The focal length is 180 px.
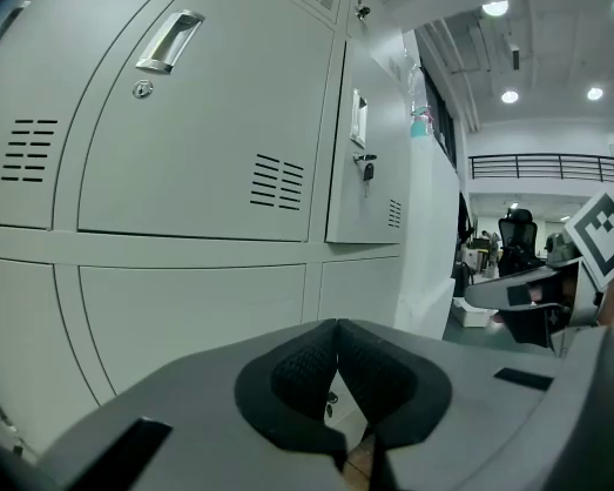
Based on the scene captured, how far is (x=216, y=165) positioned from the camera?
17.0 cm

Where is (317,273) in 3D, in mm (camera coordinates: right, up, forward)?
(16, -42, 271)

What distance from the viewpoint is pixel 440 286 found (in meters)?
0.601

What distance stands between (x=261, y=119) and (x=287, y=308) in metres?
0.248

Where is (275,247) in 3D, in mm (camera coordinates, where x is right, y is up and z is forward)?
(-40, -2, 224)

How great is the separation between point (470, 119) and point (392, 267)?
7983 mm

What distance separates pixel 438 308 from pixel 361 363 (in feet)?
2.222

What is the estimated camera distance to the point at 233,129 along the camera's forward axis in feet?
0.561

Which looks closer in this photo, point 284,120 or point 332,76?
point 284,120

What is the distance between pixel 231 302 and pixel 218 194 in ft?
0.396

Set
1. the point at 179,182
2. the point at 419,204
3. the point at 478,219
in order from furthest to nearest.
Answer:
the point at 478,219, the point at 419,204, the point at 179,182

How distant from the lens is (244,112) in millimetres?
173

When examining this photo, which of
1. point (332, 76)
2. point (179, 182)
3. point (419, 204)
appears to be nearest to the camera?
point (179, 182)

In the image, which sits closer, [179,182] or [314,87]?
[179,182]

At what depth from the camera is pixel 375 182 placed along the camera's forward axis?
0.310 metres

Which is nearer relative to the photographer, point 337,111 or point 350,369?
point 350,369

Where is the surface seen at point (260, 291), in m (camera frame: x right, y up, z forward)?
(-0.059, -0.058, 0.220)

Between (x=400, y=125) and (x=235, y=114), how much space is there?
41.9 centimetres

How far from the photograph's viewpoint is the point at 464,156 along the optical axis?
13.646ft

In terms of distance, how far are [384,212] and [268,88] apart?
0.304 meters

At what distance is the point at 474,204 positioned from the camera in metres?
4.366

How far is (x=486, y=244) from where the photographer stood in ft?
10.743

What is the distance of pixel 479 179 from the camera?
13.805ft
